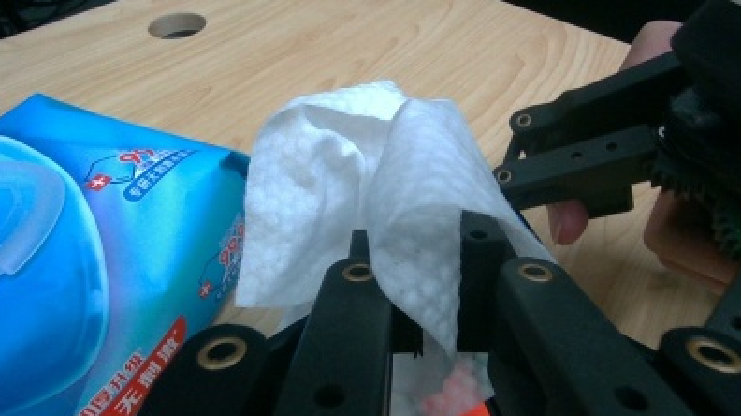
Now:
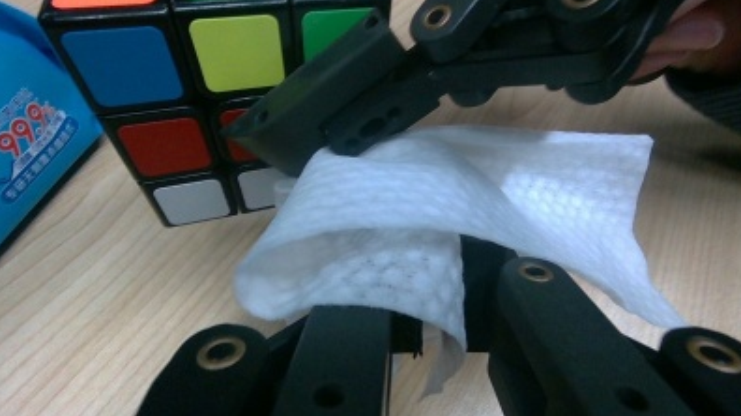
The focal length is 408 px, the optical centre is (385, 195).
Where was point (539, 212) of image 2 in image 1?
hidden
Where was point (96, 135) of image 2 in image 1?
hidden
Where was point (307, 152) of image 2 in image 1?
moved
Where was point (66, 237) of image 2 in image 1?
hidden
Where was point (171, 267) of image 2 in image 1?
hidden
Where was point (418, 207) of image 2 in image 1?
moved
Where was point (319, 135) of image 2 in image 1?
moved
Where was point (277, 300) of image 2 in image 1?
moved
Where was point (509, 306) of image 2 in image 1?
on the gripper
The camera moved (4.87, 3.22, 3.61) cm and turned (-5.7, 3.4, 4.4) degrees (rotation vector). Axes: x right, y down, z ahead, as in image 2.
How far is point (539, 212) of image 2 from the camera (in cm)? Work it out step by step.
Same point in image 1: hidden, so can't triangulate
Estimated depth ≈ 9.8 cm
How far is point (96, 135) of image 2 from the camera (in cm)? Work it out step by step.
Same point in image 1: hidden, so can't triangulate
Estimated depth ≈ 17.2 cm
